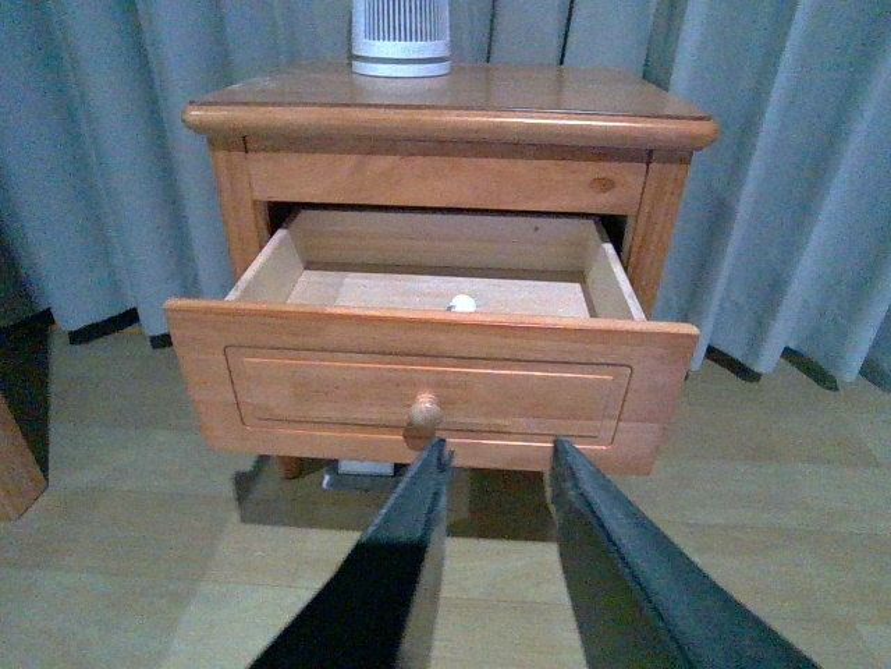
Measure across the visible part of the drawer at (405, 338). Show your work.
Actual span ≈ 36.7 cm
Edge pixels: (172, 330), (692, 348)
Span in the image = √((692 - 172)² + (348 - 330)²) = 520 px
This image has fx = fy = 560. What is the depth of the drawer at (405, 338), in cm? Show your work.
Distance from the camera = focal length · actual span / span in the image = 560 · 36.7 / 520 = 39.5 cm
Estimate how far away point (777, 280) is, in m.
0.89
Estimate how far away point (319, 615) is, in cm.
6.0
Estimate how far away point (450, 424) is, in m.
0.43
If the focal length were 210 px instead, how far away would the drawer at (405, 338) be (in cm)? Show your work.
Distance from the camera = focal length · actual span / span in the image = 210 · 36.7 / 520 = 14.8 cm
